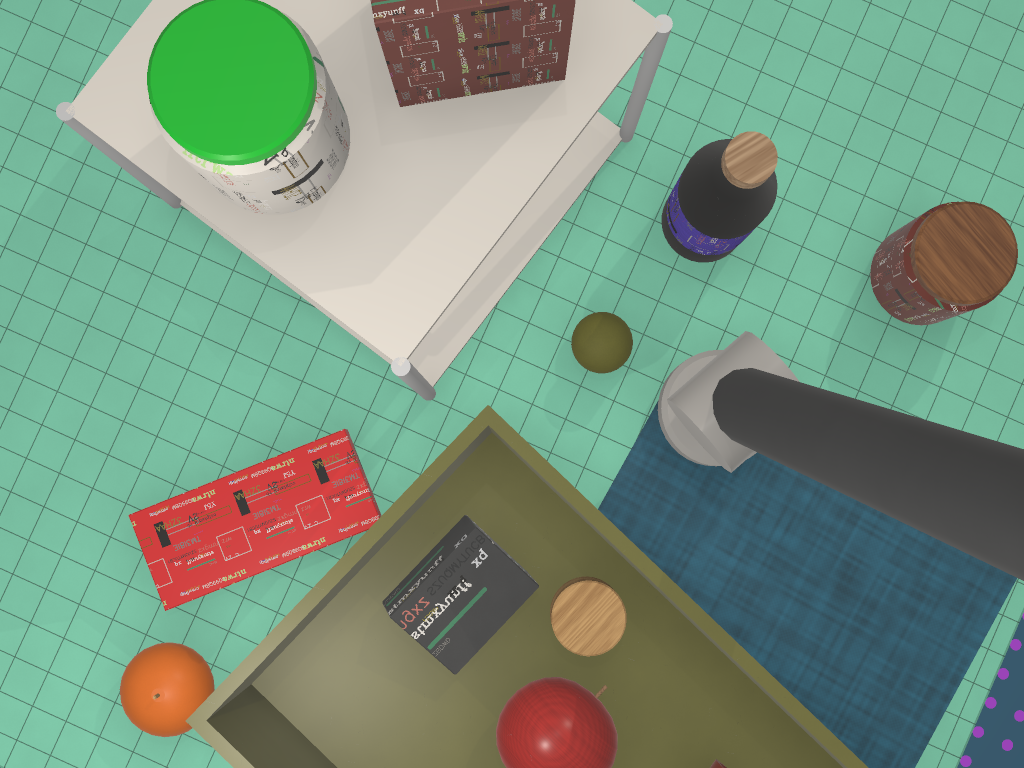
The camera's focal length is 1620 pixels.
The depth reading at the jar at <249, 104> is 72.7 cm.
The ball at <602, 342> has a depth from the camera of 110.6 cm.
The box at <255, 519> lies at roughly 112.0 cm from the camera.
